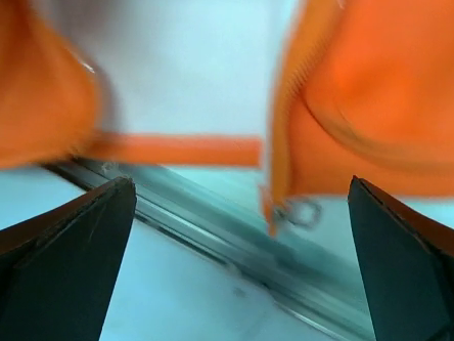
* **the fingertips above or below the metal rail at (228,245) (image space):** above
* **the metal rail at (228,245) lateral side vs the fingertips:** left
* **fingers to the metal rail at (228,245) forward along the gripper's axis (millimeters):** 32
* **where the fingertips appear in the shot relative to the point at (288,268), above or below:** above
